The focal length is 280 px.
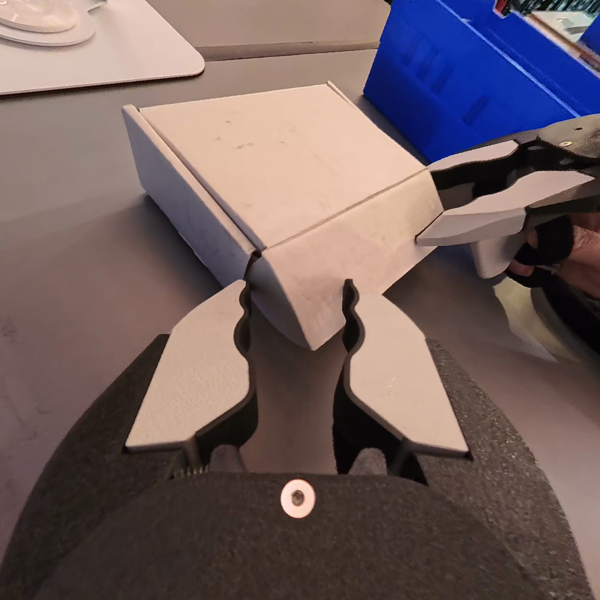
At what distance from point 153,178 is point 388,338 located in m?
0.15

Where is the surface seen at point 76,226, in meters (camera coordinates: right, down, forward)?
(-0.128, -0.042, 0.163)

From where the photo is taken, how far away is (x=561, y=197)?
0.15 m

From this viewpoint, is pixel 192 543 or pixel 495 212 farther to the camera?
pixel 495 212

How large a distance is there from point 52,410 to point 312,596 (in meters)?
0.14

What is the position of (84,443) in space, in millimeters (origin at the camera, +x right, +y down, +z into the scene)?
(-46, 31, 61)

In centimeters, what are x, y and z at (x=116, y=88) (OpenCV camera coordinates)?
(-14.5, -16.7, 22.4)

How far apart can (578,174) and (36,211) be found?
1.008 feet

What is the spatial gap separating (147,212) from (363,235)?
0.14 metres

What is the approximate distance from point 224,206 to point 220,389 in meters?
0.09

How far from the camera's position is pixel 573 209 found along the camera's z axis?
5.95 inches

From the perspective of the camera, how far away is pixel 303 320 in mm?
129

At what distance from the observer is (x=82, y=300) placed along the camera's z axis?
14.6 cm

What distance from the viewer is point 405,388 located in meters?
0.07

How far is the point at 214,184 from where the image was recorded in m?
0.13

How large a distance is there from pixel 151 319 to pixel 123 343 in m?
0.02

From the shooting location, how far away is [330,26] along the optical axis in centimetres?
41.7

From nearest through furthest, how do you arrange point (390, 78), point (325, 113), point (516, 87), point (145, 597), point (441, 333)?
point (145, 597), point (325, 113), point (441, 333), point (516, 87), point (390, 78)

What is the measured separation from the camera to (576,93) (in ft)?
1.12

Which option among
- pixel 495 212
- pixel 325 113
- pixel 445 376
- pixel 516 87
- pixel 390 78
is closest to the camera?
pixel 445 376

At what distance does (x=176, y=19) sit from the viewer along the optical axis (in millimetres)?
297

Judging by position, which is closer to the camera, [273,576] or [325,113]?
[273,576]

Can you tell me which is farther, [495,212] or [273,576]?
[495,212]
